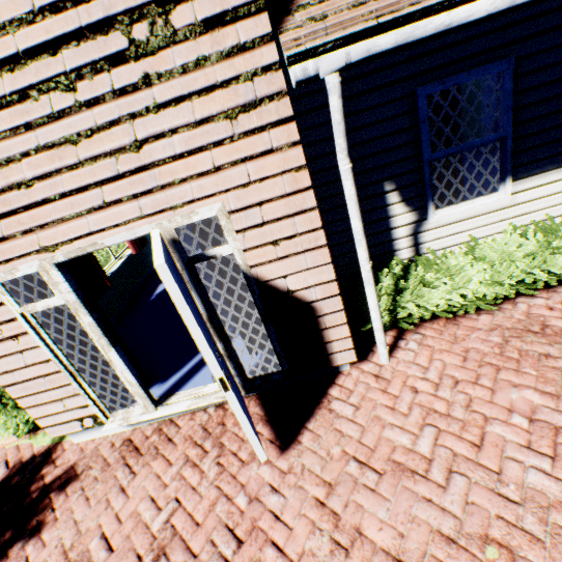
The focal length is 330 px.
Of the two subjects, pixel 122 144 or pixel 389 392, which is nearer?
pixel 122 144

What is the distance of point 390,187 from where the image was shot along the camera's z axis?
4.15 m

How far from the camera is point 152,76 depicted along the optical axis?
2.56 m

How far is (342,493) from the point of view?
2.94m

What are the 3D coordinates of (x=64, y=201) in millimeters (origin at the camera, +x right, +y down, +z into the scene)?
(-1934, -712, 2993)

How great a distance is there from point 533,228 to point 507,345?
1.68 m

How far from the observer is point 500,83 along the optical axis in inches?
149

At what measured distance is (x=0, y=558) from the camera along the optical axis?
3549 millimetres

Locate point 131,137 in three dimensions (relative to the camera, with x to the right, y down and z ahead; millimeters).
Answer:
(-1238, -1190, 2761)

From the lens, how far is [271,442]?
362cm

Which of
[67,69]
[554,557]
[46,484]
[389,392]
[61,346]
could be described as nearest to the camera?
[554,557]

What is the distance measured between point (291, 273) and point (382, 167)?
184 cm

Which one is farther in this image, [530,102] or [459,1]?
[530,102]

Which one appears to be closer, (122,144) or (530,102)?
(122,144)

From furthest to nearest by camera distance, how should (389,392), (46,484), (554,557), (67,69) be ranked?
(46,484) → (389,392) → (67,69) → (554,557)

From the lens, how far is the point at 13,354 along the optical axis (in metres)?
3.77

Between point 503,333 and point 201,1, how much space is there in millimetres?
4360

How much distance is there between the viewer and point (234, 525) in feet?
9.85

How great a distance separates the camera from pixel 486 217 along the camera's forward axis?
438 cm

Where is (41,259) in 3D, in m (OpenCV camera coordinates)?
(-2.31, -0.21, 3.23)

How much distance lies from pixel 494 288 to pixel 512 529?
2.62m

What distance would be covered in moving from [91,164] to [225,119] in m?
1.21

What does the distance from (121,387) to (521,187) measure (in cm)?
588
